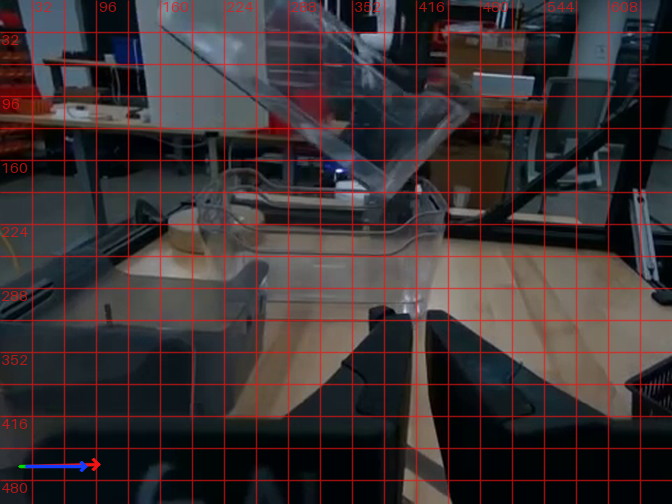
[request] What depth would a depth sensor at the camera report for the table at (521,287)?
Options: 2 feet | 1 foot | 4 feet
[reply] 2 feet
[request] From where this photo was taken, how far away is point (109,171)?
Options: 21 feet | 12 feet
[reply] 12 feet
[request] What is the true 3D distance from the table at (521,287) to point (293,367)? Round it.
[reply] 1 foot
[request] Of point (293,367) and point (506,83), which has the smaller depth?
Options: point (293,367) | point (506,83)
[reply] point (293,367)
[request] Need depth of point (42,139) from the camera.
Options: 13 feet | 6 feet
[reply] 13 feet
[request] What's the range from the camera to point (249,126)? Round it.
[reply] 2 feet
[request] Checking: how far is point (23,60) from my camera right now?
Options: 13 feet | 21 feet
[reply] 13 feet
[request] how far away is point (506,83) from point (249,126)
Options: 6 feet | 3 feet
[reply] 6 feet
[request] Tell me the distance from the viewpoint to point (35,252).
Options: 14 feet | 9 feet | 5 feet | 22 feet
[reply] 9 feet
